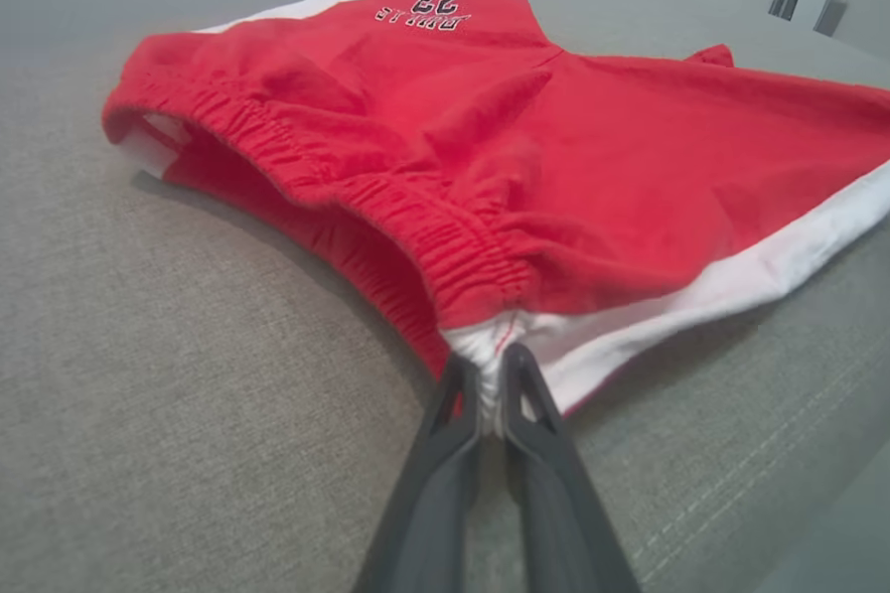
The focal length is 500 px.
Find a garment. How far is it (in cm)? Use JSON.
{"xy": [583, 148], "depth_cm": 22.5}
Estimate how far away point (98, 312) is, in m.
0.146
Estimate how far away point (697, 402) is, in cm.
16.8
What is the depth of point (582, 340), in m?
0.130
